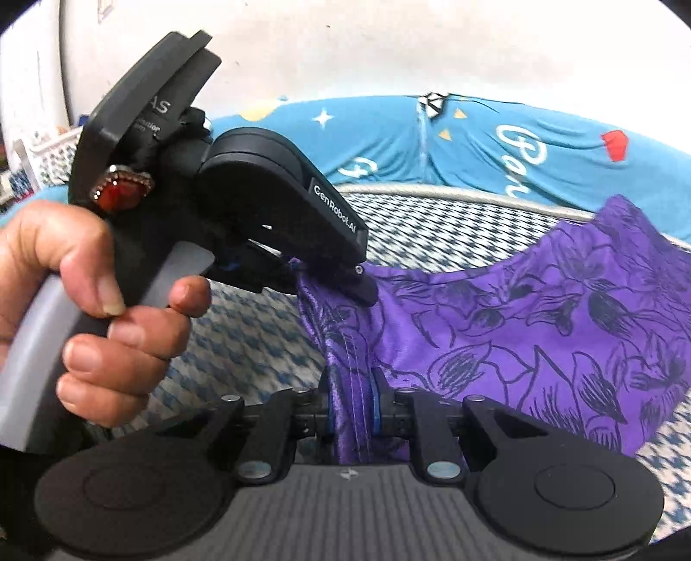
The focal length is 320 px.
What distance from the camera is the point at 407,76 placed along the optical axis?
0.519m

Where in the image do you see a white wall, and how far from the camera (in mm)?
(388,47), 493 mm

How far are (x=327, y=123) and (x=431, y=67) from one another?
0.238m

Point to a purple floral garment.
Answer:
[531, 340]

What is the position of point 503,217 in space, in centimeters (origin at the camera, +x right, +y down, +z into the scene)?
(22.3, -11.8, 41.7)

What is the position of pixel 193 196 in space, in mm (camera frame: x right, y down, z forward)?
(-64, -42, 116)

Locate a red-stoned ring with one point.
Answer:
(123, 192)

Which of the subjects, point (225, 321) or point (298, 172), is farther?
point (225, 321)

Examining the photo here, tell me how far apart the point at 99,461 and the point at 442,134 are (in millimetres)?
570

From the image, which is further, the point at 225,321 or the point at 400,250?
the point at 400,250

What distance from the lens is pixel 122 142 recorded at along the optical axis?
81mm

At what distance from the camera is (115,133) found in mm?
74

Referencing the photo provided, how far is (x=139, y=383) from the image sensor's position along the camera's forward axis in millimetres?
102

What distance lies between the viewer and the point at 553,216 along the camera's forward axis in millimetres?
421

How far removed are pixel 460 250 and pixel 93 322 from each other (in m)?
0.359

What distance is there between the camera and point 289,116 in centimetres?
58.1

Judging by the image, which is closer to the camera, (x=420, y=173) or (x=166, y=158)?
(x=166, y=158)

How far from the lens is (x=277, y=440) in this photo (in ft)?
0.220

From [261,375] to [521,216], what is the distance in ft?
1.349

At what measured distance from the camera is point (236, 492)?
49mm

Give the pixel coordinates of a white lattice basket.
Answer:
(47,151)
